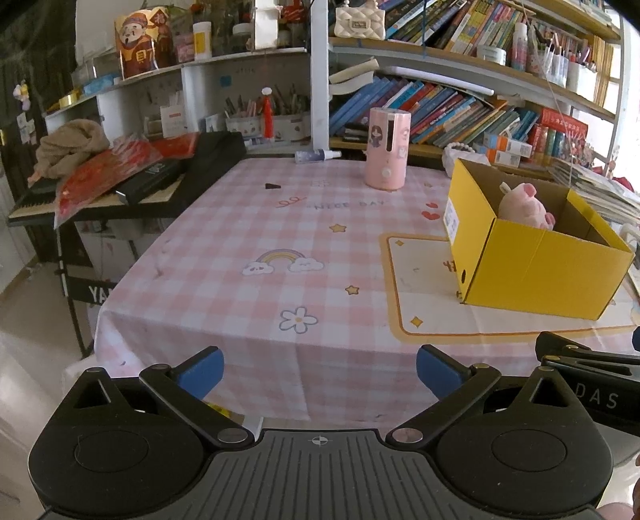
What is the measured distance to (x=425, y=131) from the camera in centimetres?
74.4

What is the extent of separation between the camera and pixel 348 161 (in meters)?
0.732

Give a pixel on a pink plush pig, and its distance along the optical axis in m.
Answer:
[524,206], 0.314 m

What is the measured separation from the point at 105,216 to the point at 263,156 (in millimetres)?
458

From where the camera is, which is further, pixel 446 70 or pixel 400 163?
pixel 446 70

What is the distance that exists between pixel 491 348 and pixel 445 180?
1.653 feet

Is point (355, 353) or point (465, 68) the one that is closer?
point (355, 353)

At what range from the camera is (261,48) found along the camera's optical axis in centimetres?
53.6

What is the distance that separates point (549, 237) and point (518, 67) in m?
0.673

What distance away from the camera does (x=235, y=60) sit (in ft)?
2.630

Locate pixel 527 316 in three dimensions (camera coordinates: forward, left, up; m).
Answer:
(0.313, -0.262, -0.050)

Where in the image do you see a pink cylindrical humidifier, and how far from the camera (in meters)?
[386,148], 0.528 meters

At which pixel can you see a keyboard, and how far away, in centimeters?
(155, 197), 55.7 centimeters

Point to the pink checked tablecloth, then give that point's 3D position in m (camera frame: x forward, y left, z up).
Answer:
(280,248), at (0.420, 0.058, 0.039)

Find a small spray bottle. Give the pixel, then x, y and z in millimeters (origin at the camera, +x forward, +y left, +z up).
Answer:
(316, 155), at (705, 13, 302)

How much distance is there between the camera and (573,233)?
37.2 centimetres

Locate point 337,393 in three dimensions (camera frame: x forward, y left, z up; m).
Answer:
(0.318, -0.017, -0.131)

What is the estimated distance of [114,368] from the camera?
36.9 centimetres

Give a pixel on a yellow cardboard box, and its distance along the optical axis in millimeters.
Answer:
(532,264), 274 millimeters

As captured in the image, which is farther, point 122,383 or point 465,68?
point 465,68

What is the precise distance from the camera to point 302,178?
0.634 metres

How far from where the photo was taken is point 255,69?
846 mm

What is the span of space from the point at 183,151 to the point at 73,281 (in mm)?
802
